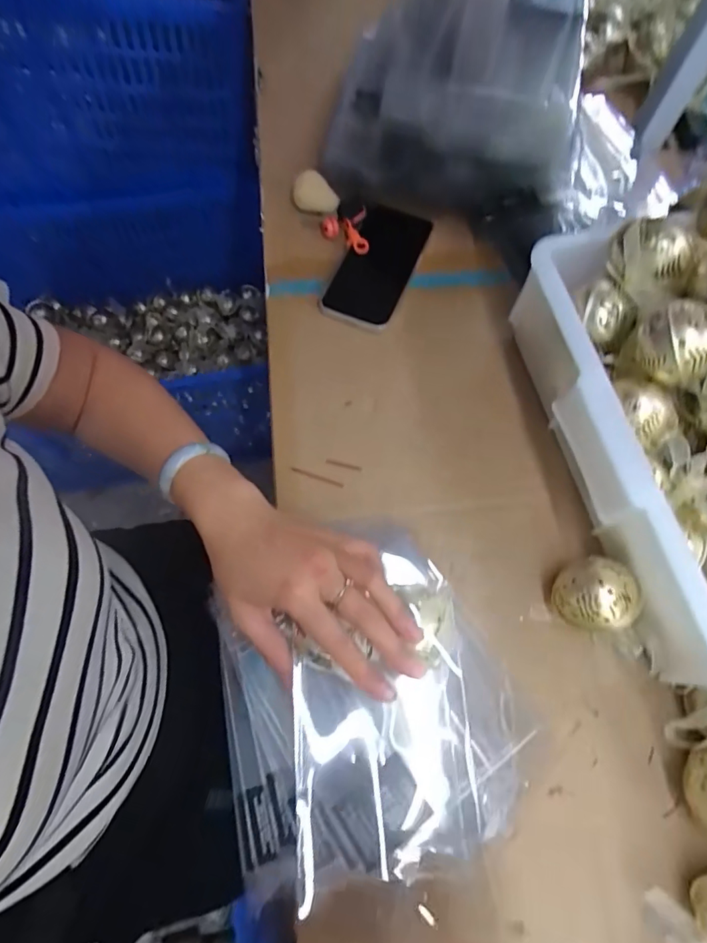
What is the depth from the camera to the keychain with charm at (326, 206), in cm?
51.2
